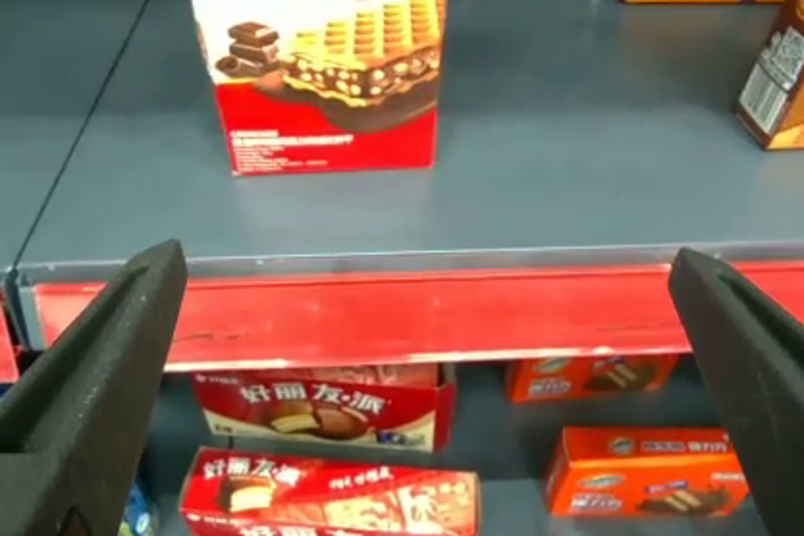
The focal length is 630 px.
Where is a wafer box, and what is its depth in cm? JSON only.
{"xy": [629, 473], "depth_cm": 53.6}
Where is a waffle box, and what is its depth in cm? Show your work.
Pixel: (286, 513)
Opposite edges: (181, 504), (477, 532)
Span in the image = sqrt((477 - 181)^2 + (532 - 504)^2) = 297 px
True span: about 22.5 cm
Depth = focal length * true span / span in the image = 630 * 22.5 / 297 = 47.7 cm
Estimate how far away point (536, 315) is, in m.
0.257
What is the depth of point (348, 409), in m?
0.580
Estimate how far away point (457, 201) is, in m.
0.273
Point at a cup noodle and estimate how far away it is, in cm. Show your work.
Pixel: (373, 405)
Opposite edges: (203, 407), (452, 407)
Span in the image = 452 - 203 = 249 px
True span: about 23.3 cm
Depth = focal length * true span / span in the image = 630 * 23.3 / 249 = 59.0 cm
